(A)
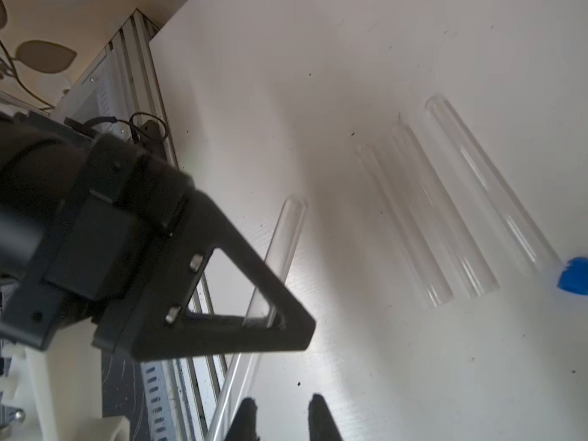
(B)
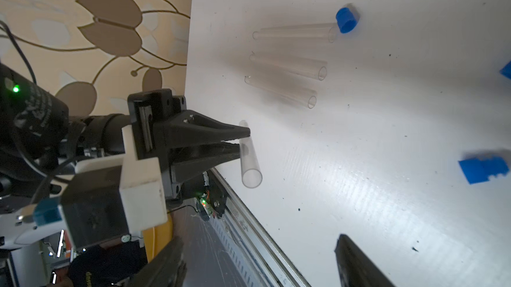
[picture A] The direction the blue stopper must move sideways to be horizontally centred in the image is left.
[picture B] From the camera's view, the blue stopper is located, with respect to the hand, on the right.
